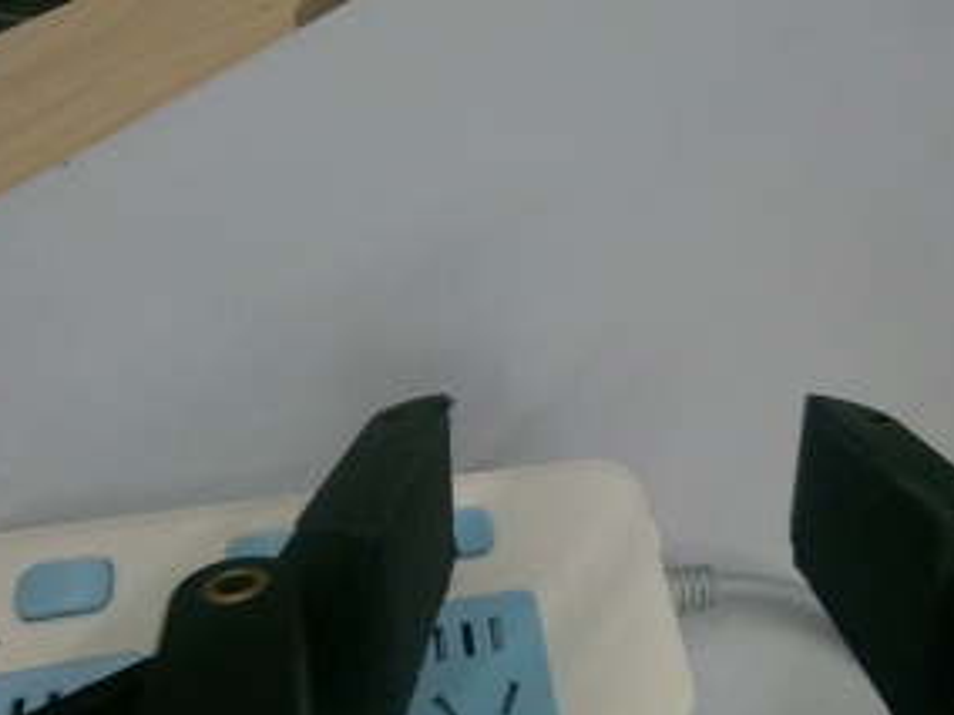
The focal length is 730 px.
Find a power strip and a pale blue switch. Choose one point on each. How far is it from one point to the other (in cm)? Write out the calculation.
Power strip: pixel (552, 683), depth ≈ 16.6 cm
Pale blue switch: pixel (65, 585), depth ≈ 15.8 cm
Offset across the image ≈ 10.9 cm
Depth offset = 16.6 - 15.8 = 0.8 cm
Distance = √(offset across the image² + depth offset²) = √(10.9² + 0.8²) = 10.9 cm
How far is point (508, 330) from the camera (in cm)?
24.5
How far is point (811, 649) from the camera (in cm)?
21.0
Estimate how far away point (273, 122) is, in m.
0.271
